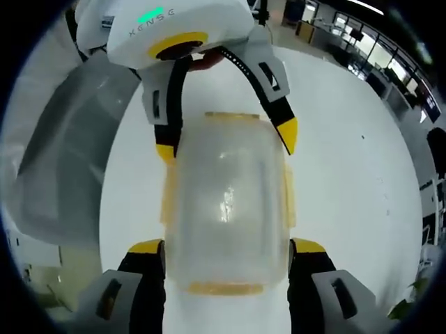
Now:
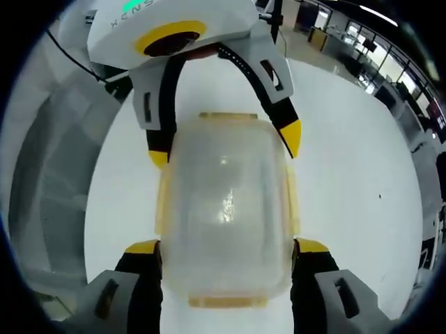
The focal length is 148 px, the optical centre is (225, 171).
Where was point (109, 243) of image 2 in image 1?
[135, 171]
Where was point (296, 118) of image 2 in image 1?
on the gripper
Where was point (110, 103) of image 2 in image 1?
[128, 78]
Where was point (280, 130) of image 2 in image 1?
on the gripper
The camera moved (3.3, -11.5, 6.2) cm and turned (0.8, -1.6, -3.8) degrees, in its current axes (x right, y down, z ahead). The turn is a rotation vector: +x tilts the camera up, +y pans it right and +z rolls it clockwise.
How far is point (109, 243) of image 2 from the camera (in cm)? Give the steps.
Same point in image 1: (135, 171)
Lens distortion: too large to triangulate
Depth ≈ 15.4 cm
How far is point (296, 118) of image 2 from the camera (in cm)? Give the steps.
Same point in image 1: it moves with the camera, so can't triangulate
Depth ≈ 10.7 cm
